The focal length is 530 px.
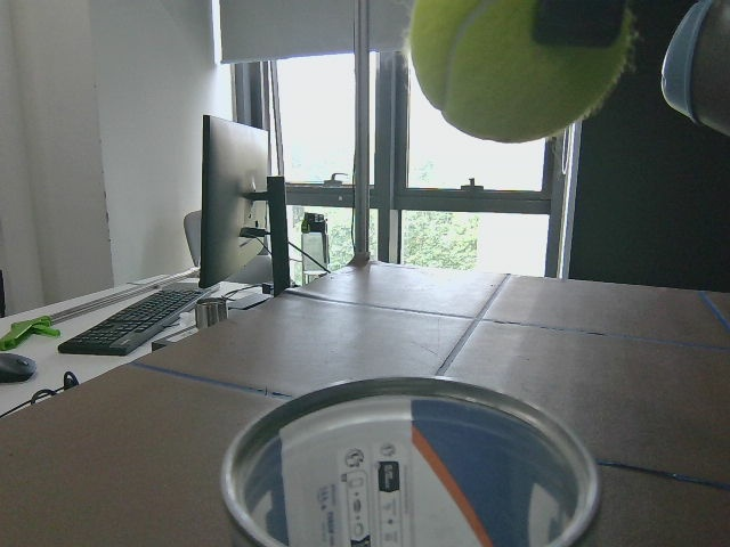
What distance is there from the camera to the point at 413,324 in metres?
0.903

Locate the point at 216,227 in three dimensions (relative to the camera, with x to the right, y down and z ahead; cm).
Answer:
(-28.4, -9.4, 100.8)

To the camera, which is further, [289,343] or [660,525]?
[289,343]

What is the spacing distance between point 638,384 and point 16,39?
2544 mm

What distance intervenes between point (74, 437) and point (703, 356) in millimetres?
813

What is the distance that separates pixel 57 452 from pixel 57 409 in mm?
100

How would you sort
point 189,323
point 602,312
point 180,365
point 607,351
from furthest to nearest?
point 189,323 → point 602,312 → point 607,351 → point 180,365

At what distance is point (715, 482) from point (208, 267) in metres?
0.823

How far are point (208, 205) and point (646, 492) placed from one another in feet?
2.634

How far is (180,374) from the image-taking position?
2.263ft

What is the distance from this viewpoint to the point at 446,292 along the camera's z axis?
111.3 cm

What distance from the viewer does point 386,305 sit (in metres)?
1.014

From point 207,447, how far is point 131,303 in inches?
38.67

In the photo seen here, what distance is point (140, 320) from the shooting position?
118.3cm

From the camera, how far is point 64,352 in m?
1.035

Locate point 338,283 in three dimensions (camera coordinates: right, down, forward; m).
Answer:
(-0.061, 0.015, 1.183)

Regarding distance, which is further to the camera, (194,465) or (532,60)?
(194,465)

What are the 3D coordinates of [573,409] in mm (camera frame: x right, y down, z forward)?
(234, 150, 598)

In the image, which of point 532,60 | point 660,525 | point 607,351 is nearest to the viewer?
point 532,60

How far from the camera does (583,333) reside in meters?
0.862

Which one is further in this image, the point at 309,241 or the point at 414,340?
the point at 309,241

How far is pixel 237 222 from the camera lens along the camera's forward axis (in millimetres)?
1140

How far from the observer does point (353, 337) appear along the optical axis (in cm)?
83.5
